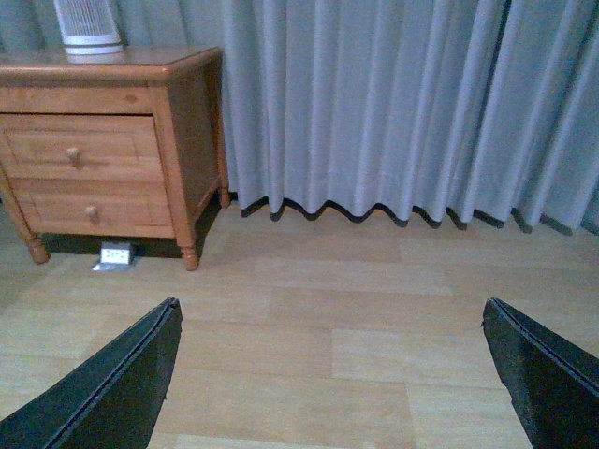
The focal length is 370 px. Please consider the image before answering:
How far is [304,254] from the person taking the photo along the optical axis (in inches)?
40.91

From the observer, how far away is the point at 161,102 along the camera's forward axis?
716 millimetres

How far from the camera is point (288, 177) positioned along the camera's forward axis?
1.13 meters

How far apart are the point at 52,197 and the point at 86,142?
17.4 centimetres

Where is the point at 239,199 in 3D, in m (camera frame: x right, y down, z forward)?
(-0.190, -0.092, 1.172)

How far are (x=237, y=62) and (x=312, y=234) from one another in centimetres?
51.5

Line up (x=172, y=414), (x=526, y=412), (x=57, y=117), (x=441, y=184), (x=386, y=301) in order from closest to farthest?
(x=526, y=412) → (x=172, y=414) → (x=57, y=117) → (x=386, y=301) → (x=441, y=184)

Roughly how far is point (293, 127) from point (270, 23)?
10.40 inches

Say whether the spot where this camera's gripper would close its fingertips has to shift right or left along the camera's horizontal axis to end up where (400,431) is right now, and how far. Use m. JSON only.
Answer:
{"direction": "right", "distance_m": 0.158}

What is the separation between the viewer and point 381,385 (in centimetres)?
68.6

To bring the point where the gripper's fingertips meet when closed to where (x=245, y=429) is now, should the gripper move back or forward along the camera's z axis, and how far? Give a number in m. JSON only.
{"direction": "forward", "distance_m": 0.515}

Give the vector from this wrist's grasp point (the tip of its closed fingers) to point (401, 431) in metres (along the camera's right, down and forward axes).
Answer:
(0.161, 0.313, 0.511)

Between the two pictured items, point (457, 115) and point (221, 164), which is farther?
point (221, 164)

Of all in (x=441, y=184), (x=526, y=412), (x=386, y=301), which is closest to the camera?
(x=526, y=412)

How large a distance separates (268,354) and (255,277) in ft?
0.82

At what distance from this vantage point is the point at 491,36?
2.865 feet

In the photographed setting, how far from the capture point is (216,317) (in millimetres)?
837

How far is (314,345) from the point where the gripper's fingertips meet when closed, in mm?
703

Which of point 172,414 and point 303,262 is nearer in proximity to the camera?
point 172,414

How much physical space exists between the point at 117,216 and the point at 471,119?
93.1 cm

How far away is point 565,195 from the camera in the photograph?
1.07 meters

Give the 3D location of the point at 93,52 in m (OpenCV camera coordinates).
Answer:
(-0.456, -0.390, 0.815)

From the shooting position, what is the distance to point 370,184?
112.3cm

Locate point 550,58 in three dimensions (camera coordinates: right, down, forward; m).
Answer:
(0.585, -0.398, 0.860)

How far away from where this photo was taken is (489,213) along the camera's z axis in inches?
45.29

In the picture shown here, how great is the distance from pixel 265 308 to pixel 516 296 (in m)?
0.60

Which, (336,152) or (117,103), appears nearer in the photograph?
(117,103)
